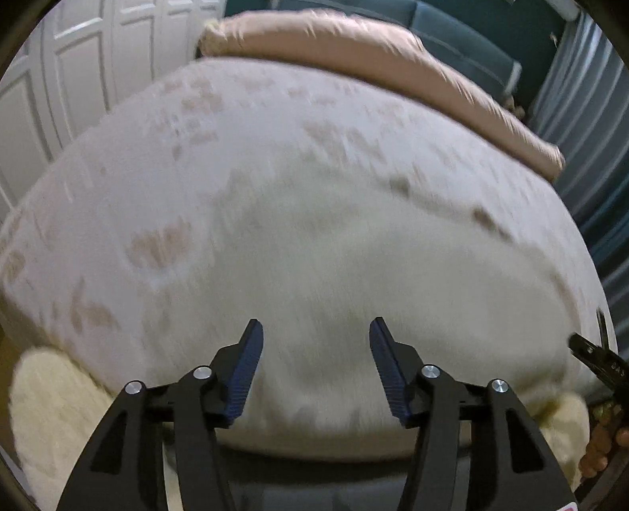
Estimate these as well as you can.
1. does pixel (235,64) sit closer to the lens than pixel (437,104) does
Yes.
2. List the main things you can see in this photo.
Bed with pale bedding, rolled pinkish cover, headboard, white paneled doors, curtain, black grippers, part of a hand
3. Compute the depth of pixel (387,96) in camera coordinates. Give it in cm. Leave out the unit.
60.6
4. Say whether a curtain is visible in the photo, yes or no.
Yes, on the right
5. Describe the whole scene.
A wide-angle view shows a bedroom with a bed covered in pale, patterned bedding and a rolled pinkish cover near the dark headboard. White paneled doors stand on the left and a grey-blue curtain hangs on the right. Black gripper jaws reach in from the bottom, and part of a hand and another black tool show at the right edge.
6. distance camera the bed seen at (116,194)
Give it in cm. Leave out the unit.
20.4
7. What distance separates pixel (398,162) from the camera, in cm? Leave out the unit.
36.3
